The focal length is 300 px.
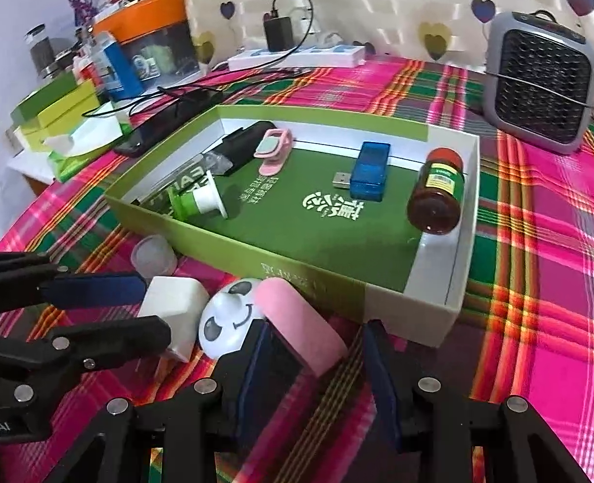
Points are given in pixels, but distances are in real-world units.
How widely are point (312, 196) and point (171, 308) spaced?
116 mm

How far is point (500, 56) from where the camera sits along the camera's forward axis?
7.43 inches

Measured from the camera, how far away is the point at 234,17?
1.716 feet

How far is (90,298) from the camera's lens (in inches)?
4.95

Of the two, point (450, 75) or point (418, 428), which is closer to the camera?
point (418, 428)

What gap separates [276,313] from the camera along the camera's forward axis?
0.122m

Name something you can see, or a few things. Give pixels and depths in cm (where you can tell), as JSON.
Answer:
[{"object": "plugged adapter", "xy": [278, 35], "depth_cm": 44.5}, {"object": "brown bottle", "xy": [437, 192], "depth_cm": 14.5}, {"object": "white cube charger", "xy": [174, 308], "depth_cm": 13.5}, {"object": "clear cap", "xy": [153, 257]}, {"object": "white panda gadget", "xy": [230, 318], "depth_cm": 12.4}, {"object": "grey fan heater", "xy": [544, 83], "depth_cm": 17.4}]

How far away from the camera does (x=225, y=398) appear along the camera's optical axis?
0.074 metres

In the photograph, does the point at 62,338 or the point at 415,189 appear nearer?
the point at 62,338

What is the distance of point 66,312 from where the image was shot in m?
0.168

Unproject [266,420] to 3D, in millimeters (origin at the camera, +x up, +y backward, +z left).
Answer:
(-76, -112, 14)

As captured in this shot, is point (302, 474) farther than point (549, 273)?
No

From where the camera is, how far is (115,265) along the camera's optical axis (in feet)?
0.628

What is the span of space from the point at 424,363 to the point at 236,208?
0.153 m

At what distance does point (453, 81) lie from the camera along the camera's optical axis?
13.98 inches

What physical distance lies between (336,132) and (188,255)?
14.6cm

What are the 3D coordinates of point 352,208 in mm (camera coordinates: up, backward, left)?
(21, -188, -35)

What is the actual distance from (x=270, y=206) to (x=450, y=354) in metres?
0.142
